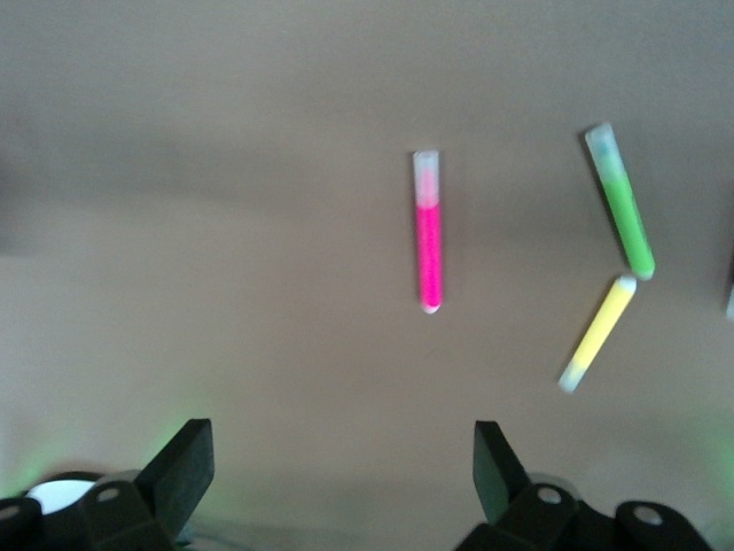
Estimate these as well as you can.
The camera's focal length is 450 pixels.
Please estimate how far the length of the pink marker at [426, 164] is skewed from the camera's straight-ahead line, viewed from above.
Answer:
about 7 degrees
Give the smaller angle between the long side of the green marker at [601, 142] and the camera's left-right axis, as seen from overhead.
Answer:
about 57 degrees
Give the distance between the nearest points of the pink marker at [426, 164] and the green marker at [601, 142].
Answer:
about 91 mm
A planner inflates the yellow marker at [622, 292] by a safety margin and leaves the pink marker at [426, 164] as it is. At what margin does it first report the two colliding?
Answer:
about 133 mm
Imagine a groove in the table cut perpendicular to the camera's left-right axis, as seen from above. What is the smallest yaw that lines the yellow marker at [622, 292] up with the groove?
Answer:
about 5 degrees
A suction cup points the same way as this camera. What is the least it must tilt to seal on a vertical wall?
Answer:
about 52 degrees
